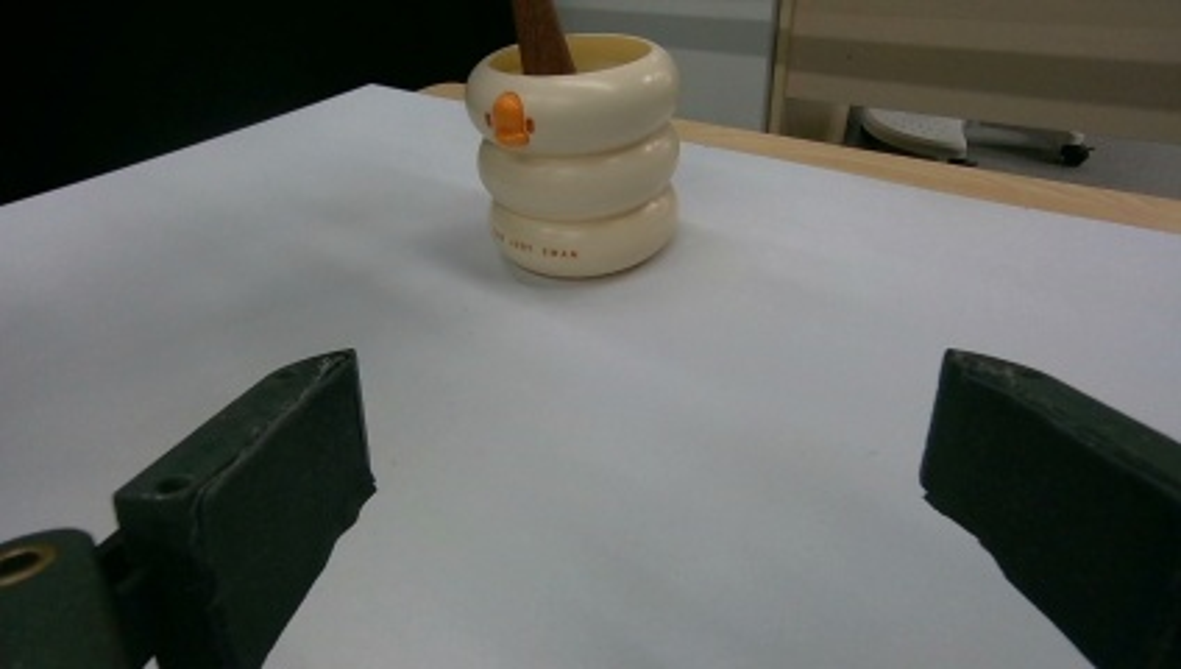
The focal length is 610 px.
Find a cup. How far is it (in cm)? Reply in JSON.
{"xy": [580, 146], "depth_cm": 26.4}
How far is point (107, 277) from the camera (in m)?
0.35
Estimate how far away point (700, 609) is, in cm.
17.1
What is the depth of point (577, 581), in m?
0.18
